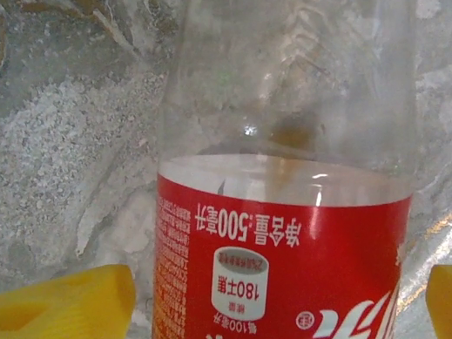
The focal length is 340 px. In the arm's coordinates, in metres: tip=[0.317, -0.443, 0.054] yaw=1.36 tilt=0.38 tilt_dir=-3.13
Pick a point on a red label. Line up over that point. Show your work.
Red label: pixel (279, 243)
Going straight down, the gripper lands at: (279, 284)
Error right in the image: about 0.003 m
Error up in the image: about 0.022 m
Image right, in the arm's axes = (cos(yaw), sin(yaw)) = (cos(1.36), sin(1.36)) = (0.209, 0.978)
Image up, in the arm's axes = (-sin(yaw), cos(yaw)) = (-0.978, 0.209)
Move = error right * image right + error up * image up = 0.003 * (0.209, 0.978) + 0.022 * (-0.978, 0.209) = (-0.021, 0.008) m
New position = tip + move = (0.317, -0.443) + (-0.021, 0.008) = (0.296, -0.435) m
Length of the move = sqrt((-0.021)^2 + 0.008^2) = 0.022 m
Lined up before the move (within 0.02 m)? 0.022 >= 0.02, so no
